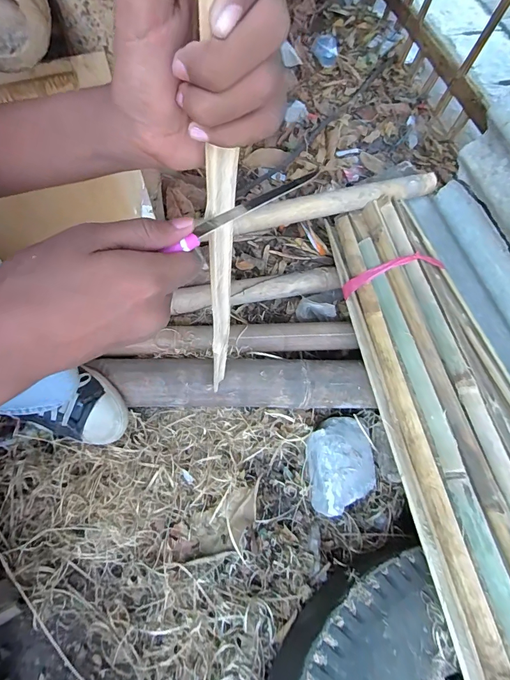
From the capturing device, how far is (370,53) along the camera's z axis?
1008 mm

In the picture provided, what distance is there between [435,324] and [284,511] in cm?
37.8

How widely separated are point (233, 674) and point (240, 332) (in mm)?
458

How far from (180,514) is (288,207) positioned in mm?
553

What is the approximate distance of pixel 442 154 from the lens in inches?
37.30

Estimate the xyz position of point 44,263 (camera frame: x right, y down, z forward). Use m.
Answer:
(-0.103, -0.038, 0.166)

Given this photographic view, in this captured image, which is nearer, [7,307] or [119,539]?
[7,307]

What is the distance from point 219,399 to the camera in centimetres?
61.5

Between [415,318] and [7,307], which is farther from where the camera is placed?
[415,318]

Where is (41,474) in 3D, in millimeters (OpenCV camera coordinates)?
(-333, 201, 571)

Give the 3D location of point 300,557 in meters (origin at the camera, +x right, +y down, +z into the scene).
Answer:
(0.062, 0.314, 0.607)

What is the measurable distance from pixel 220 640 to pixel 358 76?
1303 mm

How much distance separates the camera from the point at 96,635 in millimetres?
569

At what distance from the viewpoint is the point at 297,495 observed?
64.3 cm

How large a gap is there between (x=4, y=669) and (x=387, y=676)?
1.626ft

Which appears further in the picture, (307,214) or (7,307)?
(307,214)

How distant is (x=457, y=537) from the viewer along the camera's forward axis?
485mm

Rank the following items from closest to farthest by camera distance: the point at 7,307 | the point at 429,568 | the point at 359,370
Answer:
1. the point at 7,307
2. the point at 429,568
3. the point at 359,370

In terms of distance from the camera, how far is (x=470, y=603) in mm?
463

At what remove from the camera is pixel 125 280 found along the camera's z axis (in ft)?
0.57

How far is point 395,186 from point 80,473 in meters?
0.76

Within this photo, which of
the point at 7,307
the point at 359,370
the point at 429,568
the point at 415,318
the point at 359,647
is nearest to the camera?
the point at 7,307

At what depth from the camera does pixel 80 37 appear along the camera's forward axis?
306 mm
